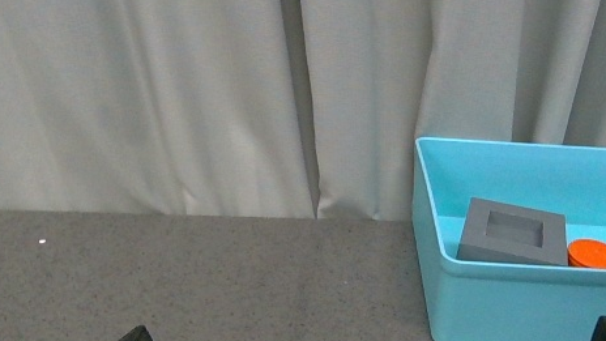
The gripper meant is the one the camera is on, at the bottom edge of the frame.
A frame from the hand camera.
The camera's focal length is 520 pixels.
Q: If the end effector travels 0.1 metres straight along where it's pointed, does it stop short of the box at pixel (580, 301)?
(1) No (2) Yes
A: 2
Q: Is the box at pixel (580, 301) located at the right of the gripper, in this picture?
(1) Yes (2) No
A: 1
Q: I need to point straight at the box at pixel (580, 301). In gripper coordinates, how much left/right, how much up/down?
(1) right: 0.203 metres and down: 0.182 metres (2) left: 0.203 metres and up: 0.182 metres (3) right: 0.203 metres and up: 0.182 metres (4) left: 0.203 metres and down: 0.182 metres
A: 1
